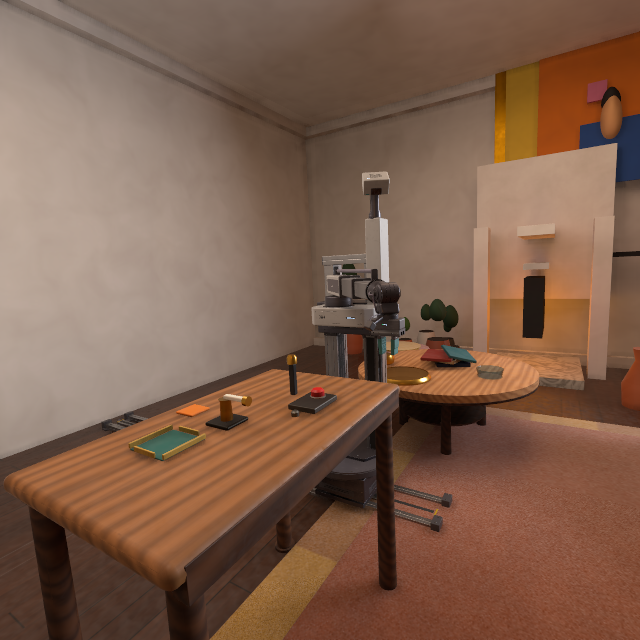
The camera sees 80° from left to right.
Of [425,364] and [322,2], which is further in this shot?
[322,2]

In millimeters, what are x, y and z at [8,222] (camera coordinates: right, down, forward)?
(-2244, -703, 2749)

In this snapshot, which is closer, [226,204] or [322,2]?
[322,2]

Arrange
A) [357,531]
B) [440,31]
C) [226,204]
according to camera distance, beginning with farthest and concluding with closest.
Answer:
[226,204] → [440,31] → [357,531]

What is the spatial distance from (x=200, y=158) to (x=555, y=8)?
3573 mm

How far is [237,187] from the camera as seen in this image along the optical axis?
4.696m

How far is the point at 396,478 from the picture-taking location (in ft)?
7.280

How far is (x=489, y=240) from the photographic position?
4.271 meters

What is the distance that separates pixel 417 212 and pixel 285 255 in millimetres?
1938

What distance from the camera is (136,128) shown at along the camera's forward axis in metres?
3.556

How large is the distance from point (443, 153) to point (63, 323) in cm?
462.1

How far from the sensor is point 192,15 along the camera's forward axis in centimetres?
312.8

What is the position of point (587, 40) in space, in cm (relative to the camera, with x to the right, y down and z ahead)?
(265.2, -277.1, 378.3)

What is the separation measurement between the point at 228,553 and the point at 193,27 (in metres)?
4.031

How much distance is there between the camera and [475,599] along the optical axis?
1.392 meters

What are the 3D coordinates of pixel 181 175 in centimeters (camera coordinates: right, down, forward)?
(-145.0, -151.3, 399.5)

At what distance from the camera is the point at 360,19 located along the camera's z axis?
3.285 m

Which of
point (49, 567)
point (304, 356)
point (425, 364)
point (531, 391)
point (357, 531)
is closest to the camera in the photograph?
point (49, 567)

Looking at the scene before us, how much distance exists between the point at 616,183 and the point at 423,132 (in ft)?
7.412

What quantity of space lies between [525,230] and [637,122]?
1673mm

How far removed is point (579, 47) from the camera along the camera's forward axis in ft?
12.806

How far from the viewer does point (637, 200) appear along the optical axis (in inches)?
156.58

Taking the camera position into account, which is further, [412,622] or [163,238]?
[163,238]
